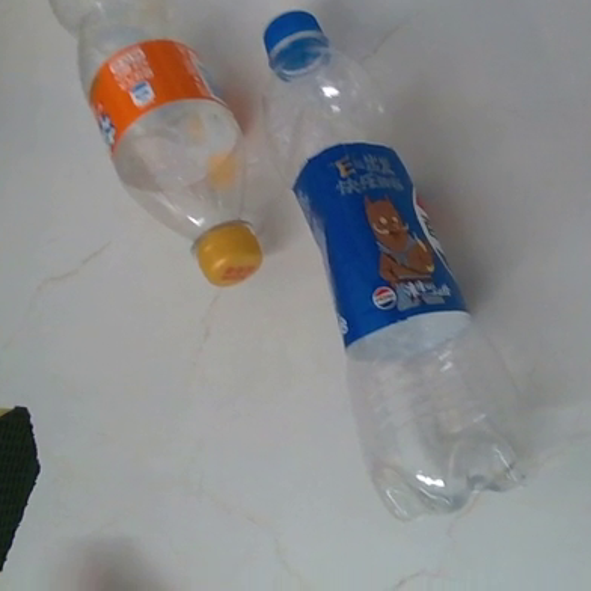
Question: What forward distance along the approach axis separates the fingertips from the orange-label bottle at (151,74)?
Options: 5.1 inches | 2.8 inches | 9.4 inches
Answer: 9.4 inches

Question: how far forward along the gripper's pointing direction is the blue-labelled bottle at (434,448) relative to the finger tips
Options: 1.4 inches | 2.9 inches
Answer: 2.9 inches

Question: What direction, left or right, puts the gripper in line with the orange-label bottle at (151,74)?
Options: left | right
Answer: left

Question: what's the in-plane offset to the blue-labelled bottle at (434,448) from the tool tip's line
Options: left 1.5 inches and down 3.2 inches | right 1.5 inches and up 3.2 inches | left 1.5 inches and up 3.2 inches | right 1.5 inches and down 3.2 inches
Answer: right 1.5 inches and down 3.2 inches

